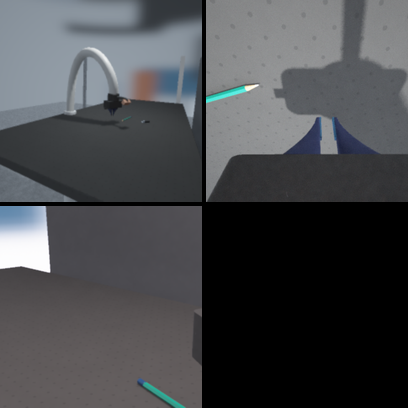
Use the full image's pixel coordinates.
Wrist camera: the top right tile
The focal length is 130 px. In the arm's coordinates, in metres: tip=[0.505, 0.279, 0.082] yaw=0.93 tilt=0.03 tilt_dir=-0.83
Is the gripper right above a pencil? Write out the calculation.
Pencil: at (213, 97)
Going straight down, the gripper lands at: (324, 91)
Offset right in the picture ≈ -0.132 m
Offset up in the picture ≈ -0.006 m
Picture right, in the arm's axes = (cos(yaw), sin(yaw)) = (cos(0.93), sin(0.93)) = (0.598, 0.802)
Picture up, in the arm's axes = (-sin(yaw), cos(yaw)) = (-0.802, 0.598)
Move = offset right × picture right + offset up × picture up = -0.132 × (0.598, 0.802) + (-0.006) × (-0.802, 0.598) = (-0.074, -0.109) m
New position = tip + move = (0.505, 0.279) + (-0.074, -0.109) = (0.431, 0.170) m
Length of the move = √((-0.074)² + (-0.109)²) = 0.132 m
Lined up (within 0.02 m)? 0.132 ≥ 0.02, so no
